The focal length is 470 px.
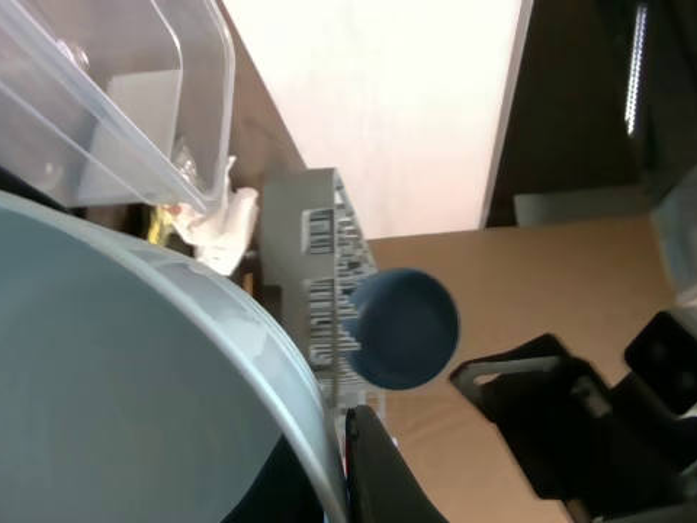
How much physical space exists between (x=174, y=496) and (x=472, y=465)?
3.536ft

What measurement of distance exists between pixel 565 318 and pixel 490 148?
0.490 m

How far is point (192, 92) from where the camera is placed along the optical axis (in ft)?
0.958

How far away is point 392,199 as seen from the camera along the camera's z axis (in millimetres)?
1055

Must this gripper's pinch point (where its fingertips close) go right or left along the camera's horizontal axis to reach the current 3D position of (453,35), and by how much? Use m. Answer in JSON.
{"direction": "right", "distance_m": 0.141}

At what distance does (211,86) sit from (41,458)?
0.240 meters

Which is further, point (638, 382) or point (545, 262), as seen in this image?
point (545, 262)

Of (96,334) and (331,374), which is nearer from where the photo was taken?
(96,334)

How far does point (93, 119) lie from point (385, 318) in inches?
26.12

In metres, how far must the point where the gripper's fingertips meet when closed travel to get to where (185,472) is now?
0.041

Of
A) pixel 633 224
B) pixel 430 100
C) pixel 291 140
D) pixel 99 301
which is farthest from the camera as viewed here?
pixel 633 224

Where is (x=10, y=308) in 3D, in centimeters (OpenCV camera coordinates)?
(-7.5, 1.0, 10.2)

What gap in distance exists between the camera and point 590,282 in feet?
3.731

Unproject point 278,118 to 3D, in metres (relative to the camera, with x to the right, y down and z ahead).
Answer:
(-0.112, -0.226, 0.745)

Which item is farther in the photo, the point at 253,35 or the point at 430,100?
the point at 430,100

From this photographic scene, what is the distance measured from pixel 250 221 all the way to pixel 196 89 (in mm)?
203

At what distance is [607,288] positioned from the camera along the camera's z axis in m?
1.126

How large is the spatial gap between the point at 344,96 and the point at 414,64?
0.381 ft

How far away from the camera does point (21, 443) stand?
11.0cm

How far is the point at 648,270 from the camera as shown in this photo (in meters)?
1.123

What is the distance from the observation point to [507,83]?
0.714m

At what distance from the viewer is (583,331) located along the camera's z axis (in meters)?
1.105

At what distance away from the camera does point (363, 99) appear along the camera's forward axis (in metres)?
0.733

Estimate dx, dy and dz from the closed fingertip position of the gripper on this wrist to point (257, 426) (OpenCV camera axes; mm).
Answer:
(-16, 1, 5)

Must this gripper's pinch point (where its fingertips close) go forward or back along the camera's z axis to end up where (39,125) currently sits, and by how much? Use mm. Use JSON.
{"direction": "forward", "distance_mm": 92}

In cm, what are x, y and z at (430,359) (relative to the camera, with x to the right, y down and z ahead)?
(12.9, 15.5, 74.7)

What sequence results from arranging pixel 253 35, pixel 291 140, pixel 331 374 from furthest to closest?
pixel 291 140
pixel 253 35
pixel 331 374
